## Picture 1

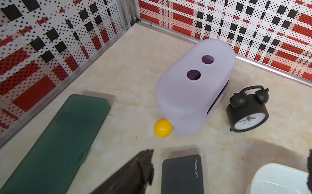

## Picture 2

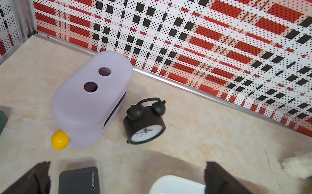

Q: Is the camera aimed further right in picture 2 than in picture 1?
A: Yes.
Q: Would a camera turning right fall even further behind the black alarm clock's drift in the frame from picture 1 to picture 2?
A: Yes.
